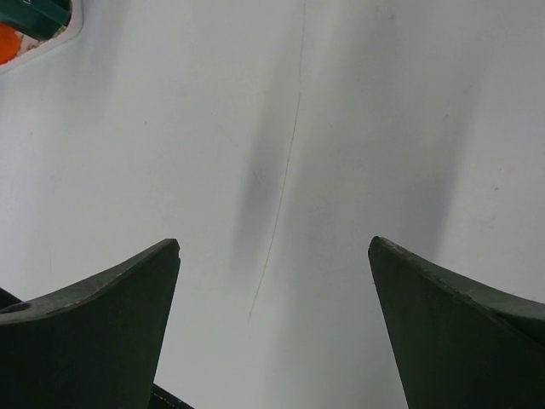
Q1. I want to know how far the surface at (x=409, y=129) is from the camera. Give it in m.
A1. 0.226 metres

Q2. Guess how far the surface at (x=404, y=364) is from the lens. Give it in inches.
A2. 4.4 inches

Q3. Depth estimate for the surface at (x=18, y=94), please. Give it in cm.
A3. 40.5 centimetres

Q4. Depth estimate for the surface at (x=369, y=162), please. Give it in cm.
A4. 23.6 centimetres

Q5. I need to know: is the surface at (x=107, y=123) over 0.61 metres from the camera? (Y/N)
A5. N

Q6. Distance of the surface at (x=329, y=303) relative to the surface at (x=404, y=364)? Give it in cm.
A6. 13.4 centimetres

